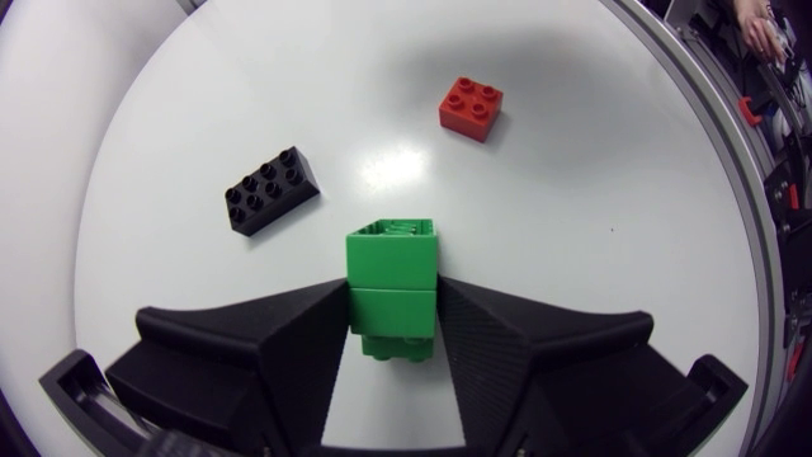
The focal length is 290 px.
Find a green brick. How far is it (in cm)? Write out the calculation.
Location: (393, 246)
Edge pixels: (347, 255), (437, 255)
Size in pixels = 437 − 347 = 90 px
Real size ≈ 3.1 cm
Depth = focal length × real size ÷ size in pixels = 290 × 3.1 ÷ 90 = 10.0 cm
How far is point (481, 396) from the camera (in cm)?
5.3
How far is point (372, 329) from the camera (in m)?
0.098
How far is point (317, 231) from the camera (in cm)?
17.6
